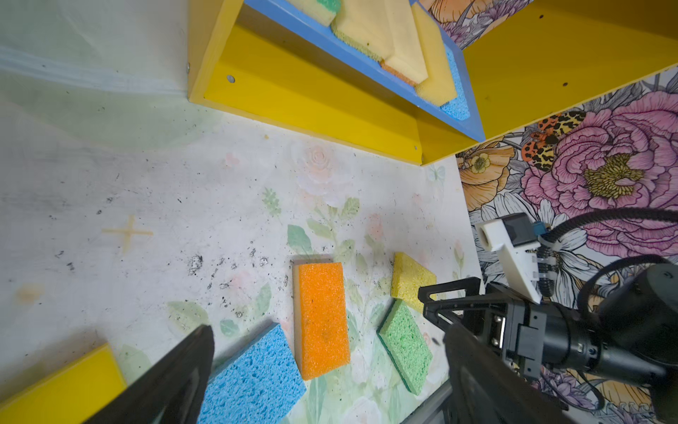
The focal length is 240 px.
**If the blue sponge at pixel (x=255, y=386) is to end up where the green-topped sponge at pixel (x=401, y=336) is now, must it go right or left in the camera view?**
right

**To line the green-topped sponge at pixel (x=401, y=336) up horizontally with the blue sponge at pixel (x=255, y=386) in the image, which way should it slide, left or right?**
left

